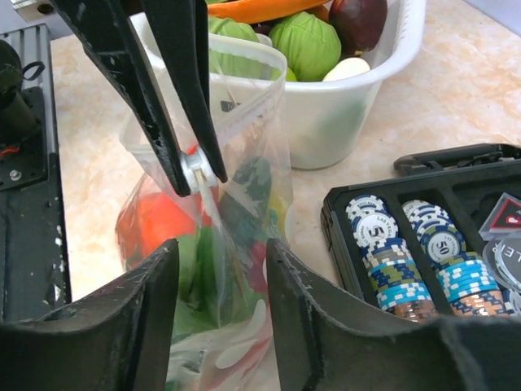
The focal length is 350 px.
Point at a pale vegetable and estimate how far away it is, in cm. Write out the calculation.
Location: (350, 67)
Opposite edges: (325, 75), (367, 62)
Size in the image = sqrt((367 - 325)**2 + (75 - 62)**2) = 44 px
Physical size ~ 5.8 cm
Distance from the camera = focal length * physical size / size in the image = 350 * 5.8 / 44 = 46.1 cm
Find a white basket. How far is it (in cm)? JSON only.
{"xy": [326, 106], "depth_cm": 31.4}
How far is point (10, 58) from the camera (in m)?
0.413
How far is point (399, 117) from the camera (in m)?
0.459
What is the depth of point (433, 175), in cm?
34.1
